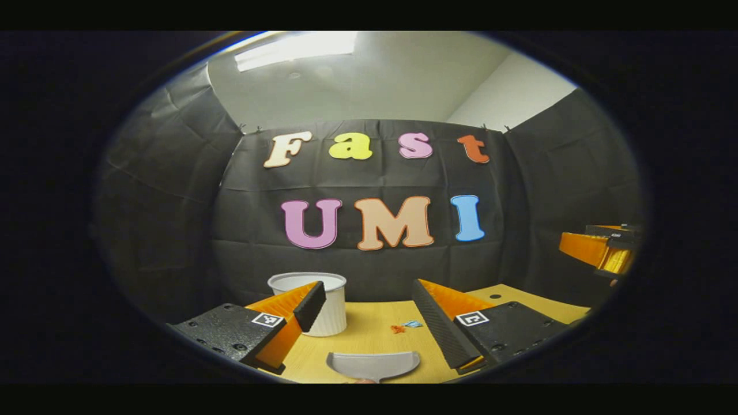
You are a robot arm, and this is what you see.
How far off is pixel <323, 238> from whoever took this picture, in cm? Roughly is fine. 68
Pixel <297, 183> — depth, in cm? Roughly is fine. 72
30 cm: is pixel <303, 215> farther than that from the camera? Yes
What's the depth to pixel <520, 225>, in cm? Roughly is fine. 70
